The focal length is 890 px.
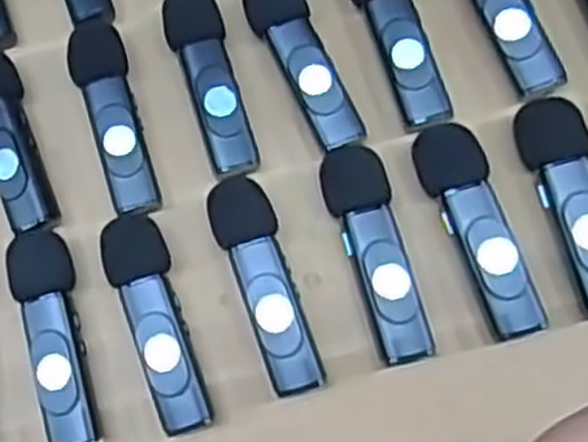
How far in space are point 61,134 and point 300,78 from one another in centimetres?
8.2

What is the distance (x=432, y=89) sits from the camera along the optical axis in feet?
0.957

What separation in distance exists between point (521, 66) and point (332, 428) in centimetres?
12.6

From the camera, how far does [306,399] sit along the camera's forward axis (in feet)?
0.913

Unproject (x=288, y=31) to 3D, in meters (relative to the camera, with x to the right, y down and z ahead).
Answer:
(-0.002, -0.062, 0.291)

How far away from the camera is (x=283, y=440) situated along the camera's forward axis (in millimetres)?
275

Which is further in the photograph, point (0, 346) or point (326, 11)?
point (326, 11)

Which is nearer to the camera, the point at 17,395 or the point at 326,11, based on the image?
the point at 17,395

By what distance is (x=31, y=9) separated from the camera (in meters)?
0.301

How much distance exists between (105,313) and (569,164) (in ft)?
0.484

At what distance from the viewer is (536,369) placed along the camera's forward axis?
284 millimetres

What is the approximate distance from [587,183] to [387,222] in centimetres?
5.9

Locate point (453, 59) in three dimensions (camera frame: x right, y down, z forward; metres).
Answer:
(0.051, -0.054, 0.309)

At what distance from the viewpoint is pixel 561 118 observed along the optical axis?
11.56 inches

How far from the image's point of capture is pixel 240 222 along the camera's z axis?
0.277 metres

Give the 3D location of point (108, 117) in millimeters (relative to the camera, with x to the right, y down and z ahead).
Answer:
(-59, -33, 277)

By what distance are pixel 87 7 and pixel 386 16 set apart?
99 millimetres

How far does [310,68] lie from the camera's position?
0.937ft

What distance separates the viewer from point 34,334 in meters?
0.262

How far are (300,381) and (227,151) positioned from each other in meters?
0.072
